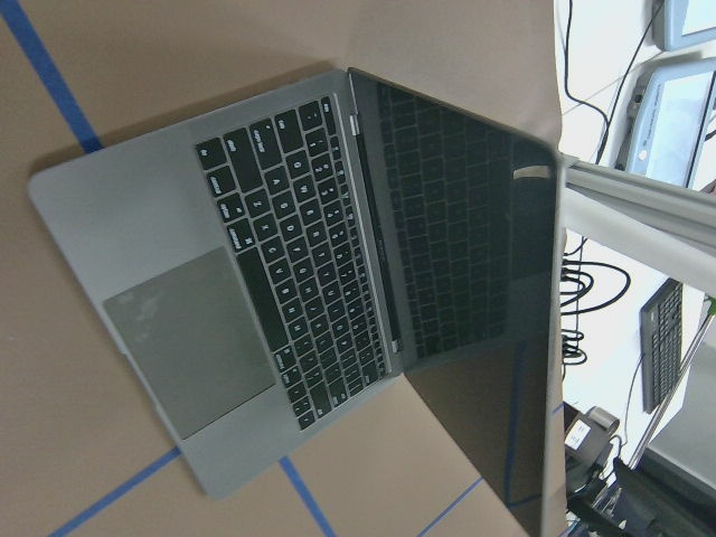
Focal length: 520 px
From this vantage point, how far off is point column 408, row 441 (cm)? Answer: 59.4
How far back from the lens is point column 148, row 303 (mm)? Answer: 345
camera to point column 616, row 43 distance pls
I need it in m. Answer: 0.710
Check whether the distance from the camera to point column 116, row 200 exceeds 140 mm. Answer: yes
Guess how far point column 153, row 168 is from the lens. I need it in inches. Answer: 12.4
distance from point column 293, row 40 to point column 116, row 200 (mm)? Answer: 150
